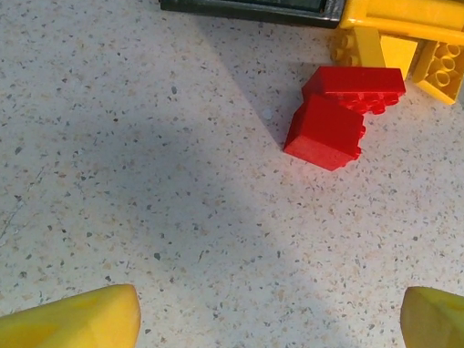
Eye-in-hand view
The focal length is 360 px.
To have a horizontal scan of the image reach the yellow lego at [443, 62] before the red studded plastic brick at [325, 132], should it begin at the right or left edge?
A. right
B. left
A. right

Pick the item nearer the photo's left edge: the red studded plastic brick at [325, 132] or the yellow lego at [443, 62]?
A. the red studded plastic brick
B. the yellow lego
A. the red studded plastic brick

